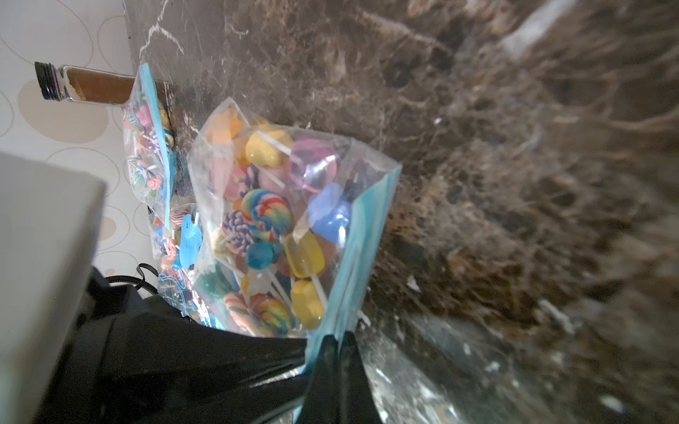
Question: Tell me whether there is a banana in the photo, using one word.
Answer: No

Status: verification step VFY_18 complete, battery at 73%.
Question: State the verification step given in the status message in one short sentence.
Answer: The verification step is VFY_18.

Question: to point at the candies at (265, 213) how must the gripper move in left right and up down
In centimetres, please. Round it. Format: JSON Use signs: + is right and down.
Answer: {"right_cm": -4, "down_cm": -3}

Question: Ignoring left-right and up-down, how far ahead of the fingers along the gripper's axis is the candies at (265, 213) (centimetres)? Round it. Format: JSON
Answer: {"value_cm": 4}

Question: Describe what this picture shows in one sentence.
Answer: A black gripper holds the blue-edged top of a clear plastic bag filled with colorful candies above a brown marbled surface, with more bags and a bottle nearby.

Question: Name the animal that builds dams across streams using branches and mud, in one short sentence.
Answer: The beaver builds dams across streams.

